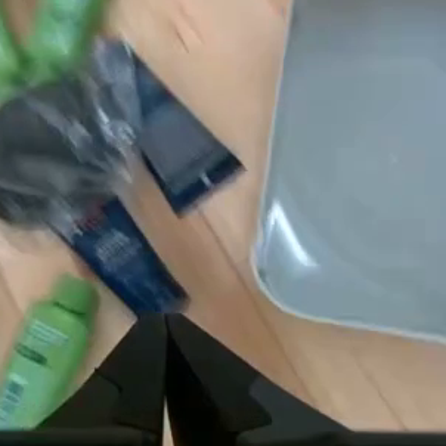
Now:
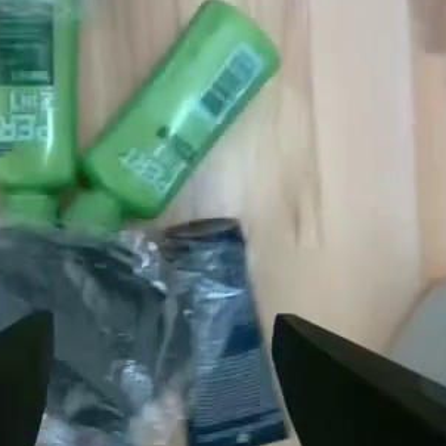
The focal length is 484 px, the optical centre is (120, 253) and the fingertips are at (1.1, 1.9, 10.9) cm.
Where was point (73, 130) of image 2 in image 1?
[11, 41]
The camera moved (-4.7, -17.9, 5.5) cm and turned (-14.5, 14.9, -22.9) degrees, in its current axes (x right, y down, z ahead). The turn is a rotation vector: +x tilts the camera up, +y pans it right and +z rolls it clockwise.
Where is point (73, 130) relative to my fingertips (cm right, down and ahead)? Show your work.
Same point in image 1: (11, 41)
Lens distortion: small
With the camera's turn undone = (11, 41) rotated by (14.5, -14.9, 22.9) degrees = (-14, -215)
Shift in y = -215 - 130 = -345 px
Pixels from centre = -215 - 253 = -468 px
Depth = (focal length * move down - pixels from centre * move ahead) / shift = (484 * (-17.9) - (-468) * 5.5) / (-345) = (-8663.6 - (-2574)) / (-345) = -6089.6 / (-345) = 17.7 cm
Right of the camera = (x - centre x) * depth / focal length = (73 - 120) * 17.7 / 484 = -1.7 cm
Down from the camera = (y - centre y) * depth / focal length = (130 - 253) * 17.7 / 484 = -4.5 cm
Offset = (right, down, depth) - fingertips = (-1.7, -4.5, 17.7) - (1.1, 1.9, 10.9) = (-2.8, -6.4, 6.8) cm
Between the fingers? no
